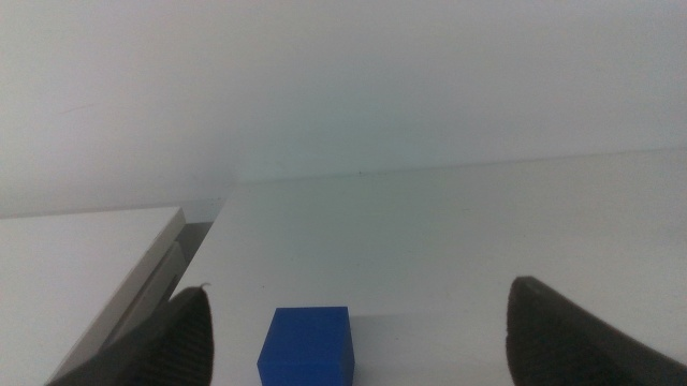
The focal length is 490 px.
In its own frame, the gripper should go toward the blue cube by 2.6 cm to the left and 12.5 cm down.
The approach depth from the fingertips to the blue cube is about 14.0 cm.
